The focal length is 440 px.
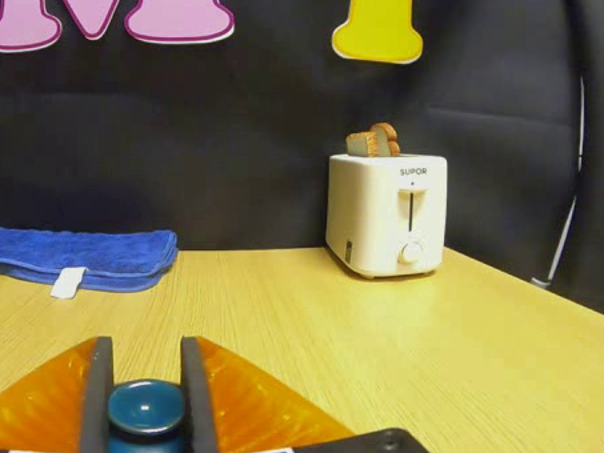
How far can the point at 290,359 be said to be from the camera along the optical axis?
1.145ft

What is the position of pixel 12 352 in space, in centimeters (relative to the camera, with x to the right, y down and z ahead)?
(-23.0, 13.6, 29.2)

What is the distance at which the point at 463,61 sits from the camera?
627 millimetres

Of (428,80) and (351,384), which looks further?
(428,80)

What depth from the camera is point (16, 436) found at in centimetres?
7.3

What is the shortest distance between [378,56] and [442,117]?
0.499ft

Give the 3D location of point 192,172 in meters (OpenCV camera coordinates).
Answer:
(-0.164, -0.092, 0.624)

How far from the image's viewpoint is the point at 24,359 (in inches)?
11.25

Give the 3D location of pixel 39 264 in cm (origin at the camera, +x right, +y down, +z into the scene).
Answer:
(-33.7, 6.9, 48.5)

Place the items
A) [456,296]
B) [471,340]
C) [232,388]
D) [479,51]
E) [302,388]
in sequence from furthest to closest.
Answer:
[479,51] > [456,296] > [471,340] > [302,388] > [232,388]

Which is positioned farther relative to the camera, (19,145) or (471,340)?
(19,145)

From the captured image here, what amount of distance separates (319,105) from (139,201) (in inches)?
12.79

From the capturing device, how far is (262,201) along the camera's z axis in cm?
67.2

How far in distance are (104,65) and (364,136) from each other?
0.388m

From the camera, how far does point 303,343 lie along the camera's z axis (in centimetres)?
38.0

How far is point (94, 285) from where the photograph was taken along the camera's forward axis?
471 millimetres

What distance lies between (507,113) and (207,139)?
519 millimetres

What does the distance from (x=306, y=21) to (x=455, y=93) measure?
0.275 m

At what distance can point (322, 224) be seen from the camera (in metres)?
0.716

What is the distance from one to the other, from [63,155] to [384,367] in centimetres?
54.6

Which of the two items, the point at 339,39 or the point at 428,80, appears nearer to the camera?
the point at 339,39

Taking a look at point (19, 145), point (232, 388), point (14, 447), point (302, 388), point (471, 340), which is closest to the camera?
point (14, 447)

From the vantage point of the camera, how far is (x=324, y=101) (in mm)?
627
